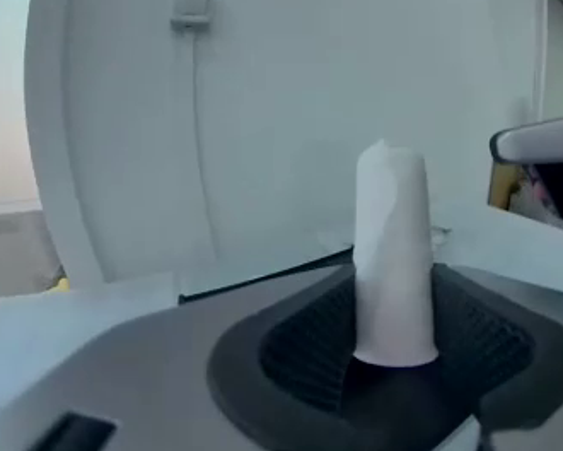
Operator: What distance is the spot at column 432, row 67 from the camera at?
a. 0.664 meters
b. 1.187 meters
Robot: a.
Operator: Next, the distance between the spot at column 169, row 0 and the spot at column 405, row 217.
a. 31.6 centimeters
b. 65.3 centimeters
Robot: b.
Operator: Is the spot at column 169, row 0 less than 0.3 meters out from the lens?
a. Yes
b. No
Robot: b.
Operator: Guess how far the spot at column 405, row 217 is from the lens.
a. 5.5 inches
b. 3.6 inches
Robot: b.
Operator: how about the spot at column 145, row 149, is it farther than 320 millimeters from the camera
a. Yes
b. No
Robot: a.
